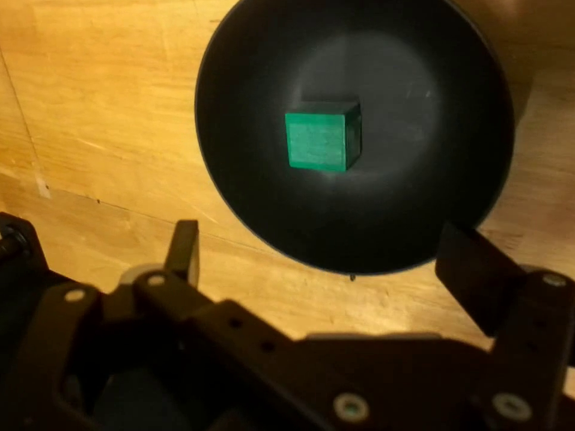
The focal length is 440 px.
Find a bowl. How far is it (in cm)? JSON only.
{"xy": [413, 209], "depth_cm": 27.7}
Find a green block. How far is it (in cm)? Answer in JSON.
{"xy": [318, 142], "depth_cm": 27.7}
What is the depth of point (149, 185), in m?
0.441
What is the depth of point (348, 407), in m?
0.067
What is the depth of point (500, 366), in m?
0.075
